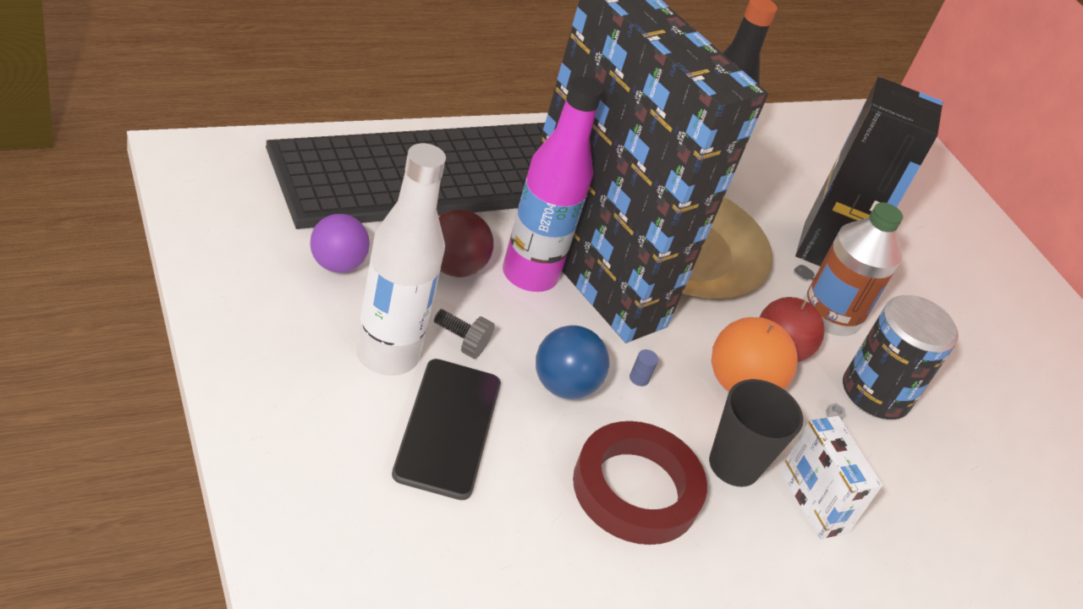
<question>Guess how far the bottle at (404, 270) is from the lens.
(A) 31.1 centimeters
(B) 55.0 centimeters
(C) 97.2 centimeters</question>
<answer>C</answer>
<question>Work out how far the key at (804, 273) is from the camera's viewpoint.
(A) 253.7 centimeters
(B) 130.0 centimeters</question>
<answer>B</answer>
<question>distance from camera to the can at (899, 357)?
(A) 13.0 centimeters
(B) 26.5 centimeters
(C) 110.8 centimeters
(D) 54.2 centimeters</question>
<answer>C</answer>
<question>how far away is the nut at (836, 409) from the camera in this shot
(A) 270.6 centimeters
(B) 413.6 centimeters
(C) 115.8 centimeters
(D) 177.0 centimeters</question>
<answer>C</answer>
